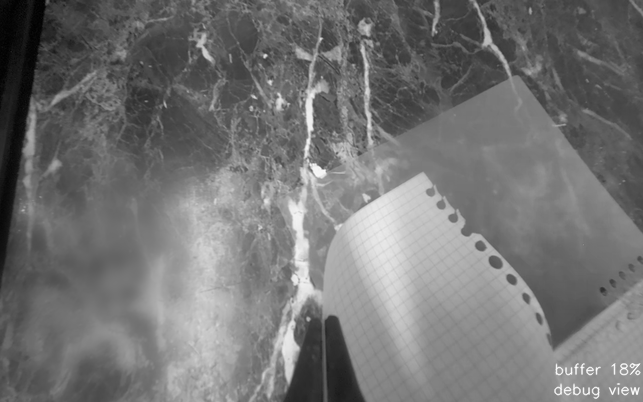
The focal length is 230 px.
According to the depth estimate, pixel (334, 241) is 14 centimetres from the camera.
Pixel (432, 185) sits 16 centimetres from the camera.
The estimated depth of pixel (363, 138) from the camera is 16 centimetres.
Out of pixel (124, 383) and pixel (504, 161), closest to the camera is pixel (124, 383).
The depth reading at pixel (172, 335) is 13 centimetres.
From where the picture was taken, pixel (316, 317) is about 13 centimetres away.
